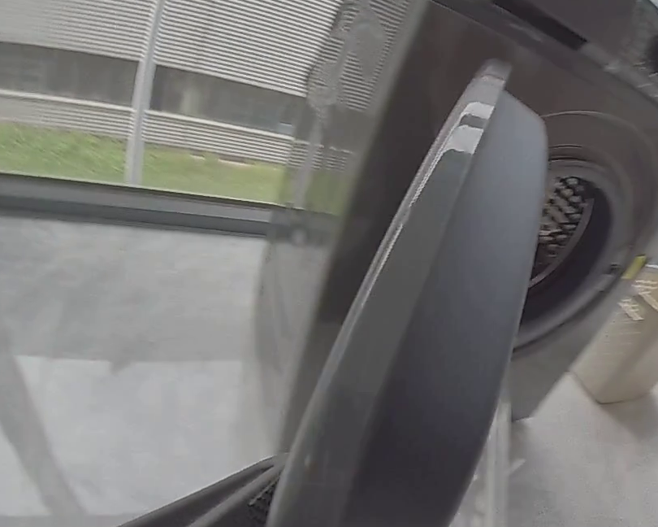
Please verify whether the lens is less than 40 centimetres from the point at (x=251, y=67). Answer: No
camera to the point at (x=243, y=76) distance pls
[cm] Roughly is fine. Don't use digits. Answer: One hundred five centimetres
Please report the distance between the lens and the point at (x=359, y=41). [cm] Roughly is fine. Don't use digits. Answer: Forty-five centimetres
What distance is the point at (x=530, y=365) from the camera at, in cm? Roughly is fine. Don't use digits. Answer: Seventy-two centimetres
